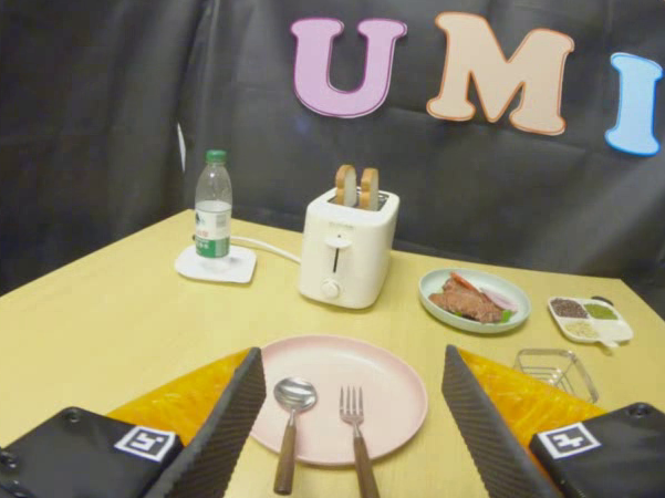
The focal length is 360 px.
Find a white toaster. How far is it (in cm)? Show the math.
Pixel: (347, 237)
Edge pixels: (304, 238), (390, 253)
Size in pixels = √((390 − 304)² + (253 − 238)²) = 87 px
Physical size ≈ 12.7 cm
Depth = focal length × physical size ÷ size in pixels = 360 × 12.7 ÷ 87 = 52.6 cm
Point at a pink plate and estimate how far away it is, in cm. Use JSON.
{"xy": [333, 361], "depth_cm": 40.5}
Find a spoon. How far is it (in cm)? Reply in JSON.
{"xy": [293, 392], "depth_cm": 33.5}
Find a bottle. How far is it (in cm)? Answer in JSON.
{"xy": [215, 184], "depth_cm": 54.0}
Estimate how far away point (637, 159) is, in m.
0.743
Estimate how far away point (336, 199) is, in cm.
57.6
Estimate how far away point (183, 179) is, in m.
0.975
